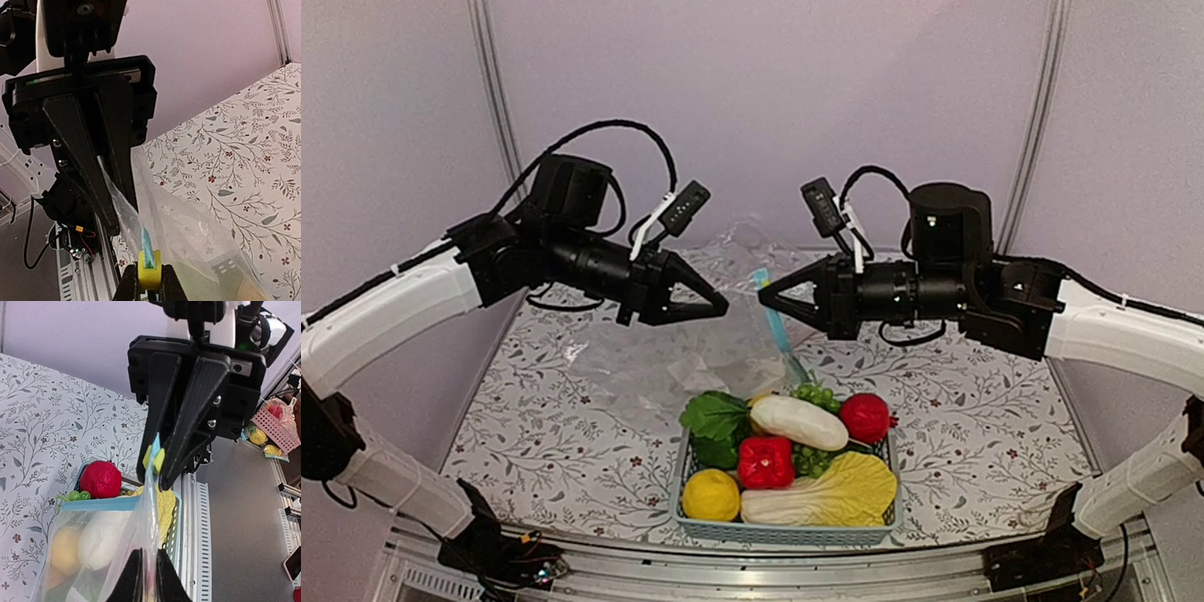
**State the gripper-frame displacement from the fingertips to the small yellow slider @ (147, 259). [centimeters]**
left: 0.1 cm, up: 0.9 cm, forward: 0.0 cm

